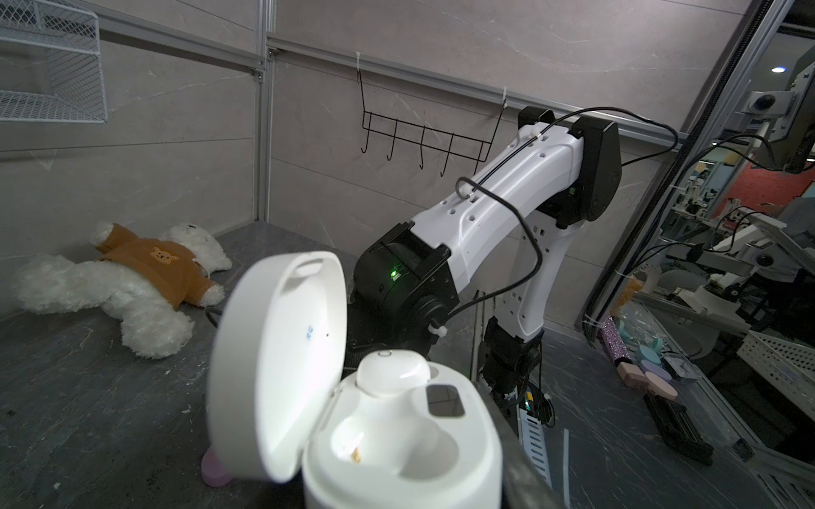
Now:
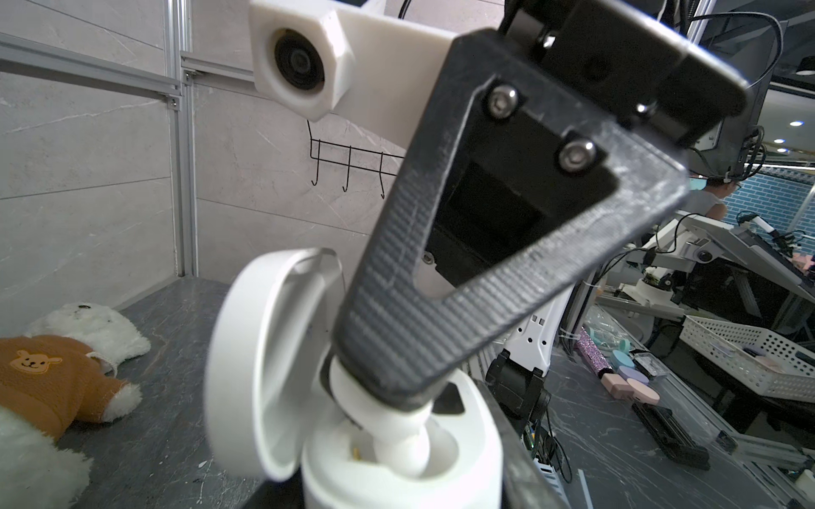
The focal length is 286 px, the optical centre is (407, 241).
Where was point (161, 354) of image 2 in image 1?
[238, 272]
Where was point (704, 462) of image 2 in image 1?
[705, 457]
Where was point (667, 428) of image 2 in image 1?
[674, 420]
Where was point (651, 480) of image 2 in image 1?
[639, 456]
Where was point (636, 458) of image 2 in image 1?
[629, 436]
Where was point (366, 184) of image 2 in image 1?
[408, 155]
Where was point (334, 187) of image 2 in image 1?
[380, 155]
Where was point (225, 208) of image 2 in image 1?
[292, 168]
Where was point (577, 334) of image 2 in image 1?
[602, 323]
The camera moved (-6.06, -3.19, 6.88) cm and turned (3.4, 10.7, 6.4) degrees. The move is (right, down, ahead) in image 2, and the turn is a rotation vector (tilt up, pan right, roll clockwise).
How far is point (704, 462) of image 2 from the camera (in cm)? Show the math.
Same point in image 1: (705, 457)
Lens distortion: small, but non-square pixels can throw off triangulation
Depth: about 49.7 cm
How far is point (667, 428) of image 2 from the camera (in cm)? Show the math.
Same point in image 1: (674, 420)
Lens distortion: small, but non-square pixels can throw off triangulation
Depth: about 54.2 cm
